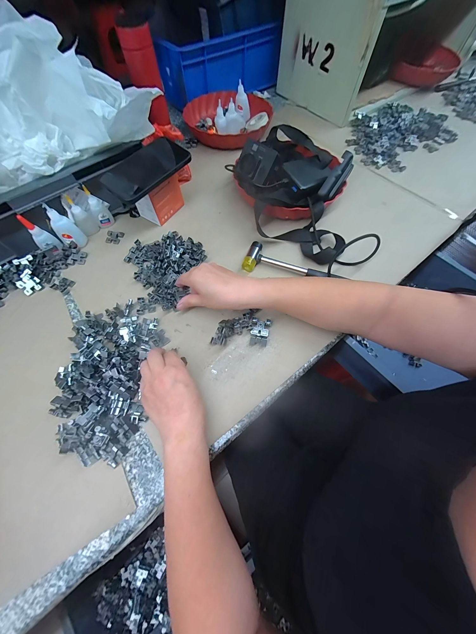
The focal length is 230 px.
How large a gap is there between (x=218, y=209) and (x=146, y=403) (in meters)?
0.44

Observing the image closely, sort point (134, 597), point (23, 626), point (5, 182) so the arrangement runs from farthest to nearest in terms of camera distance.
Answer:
point (134, 597)
point (5, 182)
point (23, 626)

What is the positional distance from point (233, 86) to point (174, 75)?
0.685ft

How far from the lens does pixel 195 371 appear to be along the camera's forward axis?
13.94 inches

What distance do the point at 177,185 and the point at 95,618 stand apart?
3.874ft

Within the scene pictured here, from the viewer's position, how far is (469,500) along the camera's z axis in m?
0.15

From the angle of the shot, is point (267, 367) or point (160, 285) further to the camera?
point (160, 285)

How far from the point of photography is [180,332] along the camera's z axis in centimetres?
38.8

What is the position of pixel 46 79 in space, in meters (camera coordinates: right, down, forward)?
(-0.270, -0.334, 0.321)

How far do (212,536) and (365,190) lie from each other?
0.71m

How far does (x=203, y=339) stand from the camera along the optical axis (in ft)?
1.25

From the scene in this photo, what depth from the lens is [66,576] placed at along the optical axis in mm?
254

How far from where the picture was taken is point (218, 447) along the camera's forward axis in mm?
309

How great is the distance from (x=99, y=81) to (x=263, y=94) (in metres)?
0.66

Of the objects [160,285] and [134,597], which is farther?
[134,597]

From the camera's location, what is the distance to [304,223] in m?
0.50

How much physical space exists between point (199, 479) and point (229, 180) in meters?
0.60

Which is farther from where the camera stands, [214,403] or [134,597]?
[134,597]

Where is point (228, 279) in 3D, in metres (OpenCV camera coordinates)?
(-0.013, -0.056, 0.340)

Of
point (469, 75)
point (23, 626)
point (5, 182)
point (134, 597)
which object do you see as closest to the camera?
point (23, 626)

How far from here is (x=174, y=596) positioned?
0.698 feet

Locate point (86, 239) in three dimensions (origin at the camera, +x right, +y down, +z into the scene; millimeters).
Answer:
(-317, -162, 476)

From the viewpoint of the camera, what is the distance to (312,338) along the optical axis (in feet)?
1.24
